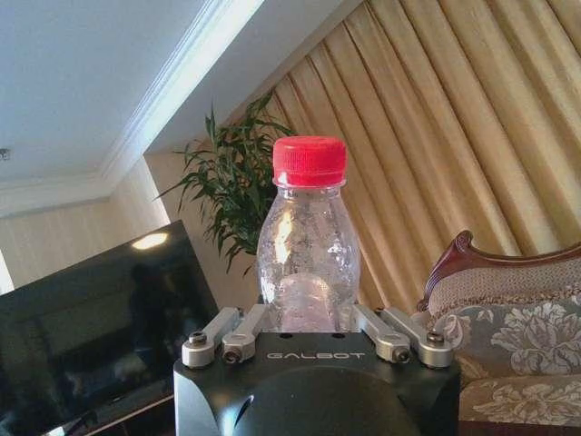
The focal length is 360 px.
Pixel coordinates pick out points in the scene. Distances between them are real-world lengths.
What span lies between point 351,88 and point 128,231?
88.68 inches

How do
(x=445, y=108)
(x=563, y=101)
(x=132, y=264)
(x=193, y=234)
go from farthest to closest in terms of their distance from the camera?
1. (x=193, y=234)
2. (x=132, y=264)
3. (x=445, y=108)
4. (x=563, y=101)

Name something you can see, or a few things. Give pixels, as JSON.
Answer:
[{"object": "bottle", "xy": [304, 246]}]

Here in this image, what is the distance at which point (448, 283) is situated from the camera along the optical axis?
161.3 centimetres

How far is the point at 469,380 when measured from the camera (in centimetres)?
132.2

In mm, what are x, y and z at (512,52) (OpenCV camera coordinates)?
(1119, -832, 1737)

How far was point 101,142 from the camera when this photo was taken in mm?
2754

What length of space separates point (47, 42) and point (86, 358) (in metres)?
1.79

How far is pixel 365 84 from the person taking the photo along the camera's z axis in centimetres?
227.0

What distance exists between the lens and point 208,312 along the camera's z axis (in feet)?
7.79

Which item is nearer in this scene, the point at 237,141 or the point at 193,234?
the point at 237,141

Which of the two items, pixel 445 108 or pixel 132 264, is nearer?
pixel 445 108

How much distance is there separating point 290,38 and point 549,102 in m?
1.41

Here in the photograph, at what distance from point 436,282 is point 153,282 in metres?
1.74

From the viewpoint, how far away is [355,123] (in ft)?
7.79

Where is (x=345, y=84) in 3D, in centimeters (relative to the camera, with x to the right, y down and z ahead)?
(39.7, -90.6, 236.4)

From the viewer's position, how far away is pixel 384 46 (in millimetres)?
2139

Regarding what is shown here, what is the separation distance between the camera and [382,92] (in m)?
2.21
